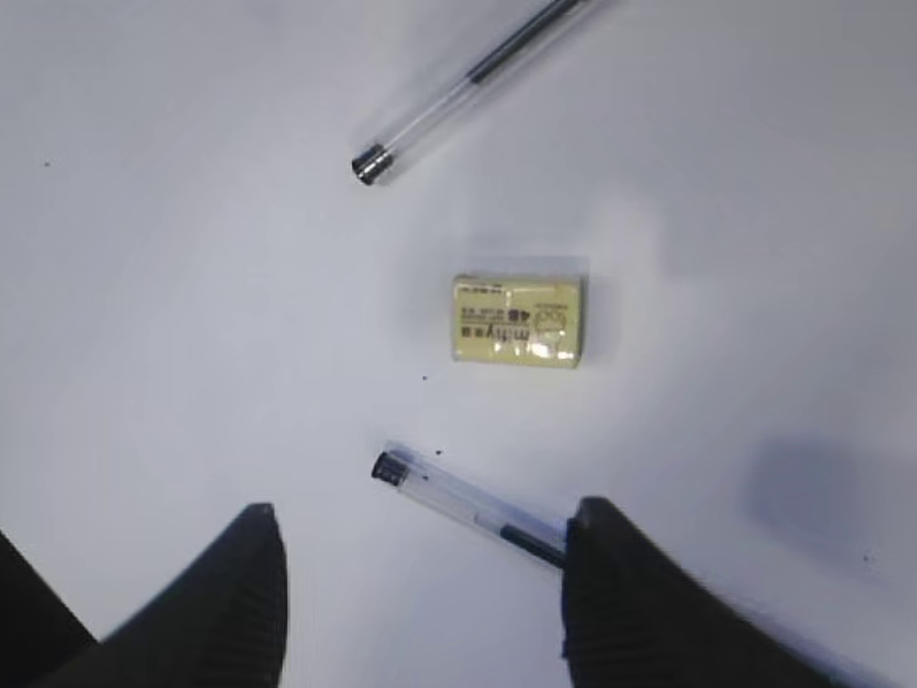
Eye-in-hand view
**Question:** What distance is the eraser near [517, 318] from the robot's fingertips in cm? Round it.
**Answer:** 9 centimeters

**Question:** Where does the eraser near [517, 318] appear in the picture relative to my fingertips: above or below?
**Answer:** above

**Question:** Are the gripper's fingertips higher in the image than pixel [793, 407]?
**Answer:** no

